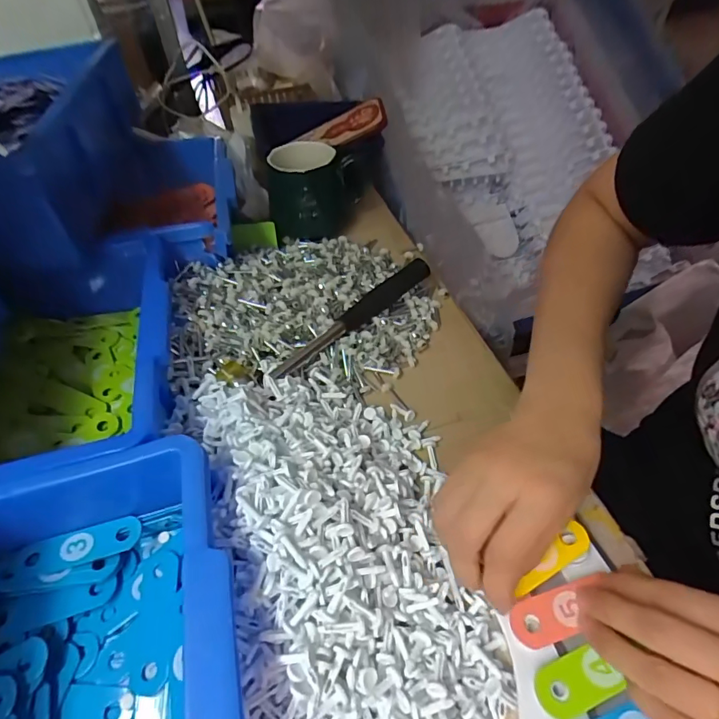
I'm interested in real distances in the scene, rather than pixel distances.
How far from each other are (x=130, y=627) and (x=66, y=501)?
3.32 inches

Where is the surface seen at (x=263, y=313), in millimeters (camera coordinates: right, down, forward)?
(-90, -43, 422)

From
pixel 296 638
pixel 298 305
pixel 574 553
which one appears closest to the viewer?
pixel 296 638

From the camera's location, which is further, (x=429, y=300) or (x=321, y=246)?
(x=321, y=246)

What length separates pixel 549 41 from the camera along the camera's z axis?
104.9cm

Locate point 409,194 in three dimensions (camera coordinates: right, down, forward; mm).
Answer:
(74, -244, 667)

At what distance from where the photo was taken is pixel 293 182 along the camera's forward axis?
53.1cm

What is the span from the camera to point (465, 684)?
24.3 centimetres

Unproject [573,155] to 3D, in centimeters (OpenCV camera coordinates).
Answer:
(47.2, -45.0, 100.0)

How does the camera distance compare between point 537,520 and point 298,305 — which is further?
point 298,305

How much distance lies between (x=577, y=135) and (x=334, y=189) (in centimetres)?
71.2

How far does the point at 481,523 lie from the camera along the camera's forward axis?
0.237 metres

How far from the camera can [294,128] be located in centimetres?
67.9

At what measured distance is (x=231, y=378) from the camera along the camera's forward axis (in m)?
0.352

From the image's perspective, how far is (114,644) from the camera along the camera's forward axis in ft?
0.852

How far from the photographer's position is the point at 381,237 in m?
0.572

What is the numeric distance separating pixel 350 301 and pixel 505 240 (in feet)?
2.232

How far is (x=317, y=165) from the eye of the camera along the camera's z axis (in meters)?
0.519

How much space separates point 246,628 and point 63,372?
29.2 centimetres

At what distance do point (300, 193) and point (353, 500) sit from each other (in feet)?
1.328

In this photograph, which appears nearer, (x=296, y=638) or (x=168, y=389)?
(x=296, y=638)

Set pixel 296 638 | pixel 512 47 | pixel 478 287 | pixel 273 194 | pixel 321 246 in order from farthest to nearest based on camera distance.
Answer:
pixel 512 47 → pixel 478 287 → pixel 273 194 → pixel 321 246 → pixel 296 638

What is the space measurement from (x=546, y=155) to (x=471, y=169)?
0.192 metres
